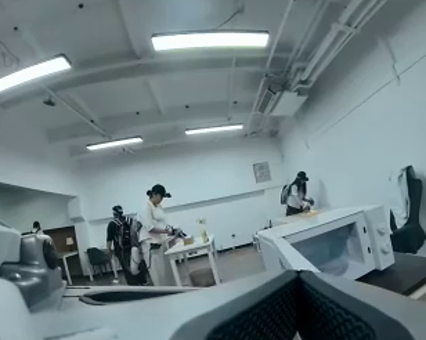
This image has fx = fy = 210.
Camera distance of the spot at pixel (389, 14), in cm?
149.6cm

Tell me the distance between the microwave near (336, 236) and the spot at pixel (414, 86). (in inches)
78.7in

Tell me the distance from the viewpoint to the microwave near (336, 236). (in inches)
30.1in

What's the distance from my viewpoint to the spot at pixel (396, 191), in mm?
1599mm

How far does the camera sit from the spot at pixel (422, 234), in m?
1.226m

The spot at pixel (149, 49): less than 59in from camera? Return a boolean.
false

